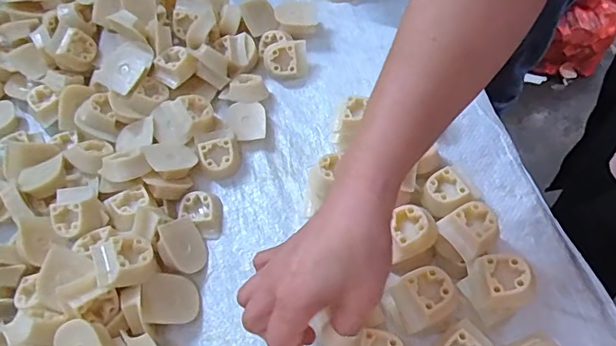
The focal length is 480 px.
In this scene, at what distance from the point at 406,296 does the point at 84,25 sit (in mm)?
427

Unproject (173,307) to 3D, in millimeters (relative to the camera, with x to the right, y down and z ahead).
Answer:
(-105, 105, 374)

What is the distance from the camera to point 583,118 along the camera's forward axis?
4.376 ft

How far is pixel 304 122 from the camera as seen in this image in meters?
0.49

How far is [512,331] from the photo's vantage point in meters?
0.36

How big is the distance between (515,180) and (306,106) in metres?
0.21

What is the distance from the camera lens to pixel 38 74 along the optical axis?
0.51 meters

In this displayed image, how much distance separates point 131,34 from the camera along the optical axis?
48.4 cm

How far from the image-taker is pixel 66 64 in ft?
1.64

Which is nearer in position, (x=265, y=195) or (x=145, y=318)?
(x=145, y=318)

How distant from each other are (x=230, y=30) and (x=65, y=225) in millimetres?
265

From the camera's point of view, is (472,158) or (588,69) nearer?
(472,158)

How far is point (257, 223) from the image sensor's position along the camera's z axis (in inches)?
16.98

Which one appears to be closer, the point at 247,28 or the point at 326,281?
the point at 326,281

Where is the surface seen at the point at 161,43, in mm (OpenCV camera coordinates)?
(-146, -129, 481)

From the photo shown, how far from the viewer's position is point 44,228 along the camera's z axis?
16.02 inches

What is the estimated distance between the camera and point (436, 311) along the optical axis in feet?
1.11

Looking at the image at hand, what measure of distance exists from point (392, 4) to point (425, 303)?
366 mm

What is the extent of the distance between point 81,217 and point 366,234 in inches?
9.70

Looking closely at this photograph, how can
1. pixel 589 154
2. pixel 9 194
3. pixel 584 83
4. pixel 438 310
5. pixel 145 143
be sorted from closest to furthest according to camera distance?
pixel 438 310
pixel 9 194
pixel 145 143
pixel 589 154
pixel 584 83

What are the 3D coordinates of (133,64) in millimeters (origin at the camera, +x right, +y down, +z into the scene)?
(-169, -105, 465)

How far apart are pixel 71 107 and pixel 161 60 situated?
0.10m

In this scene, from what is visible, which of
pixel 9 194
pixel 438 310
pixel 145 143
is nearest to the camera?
pixel 438 310
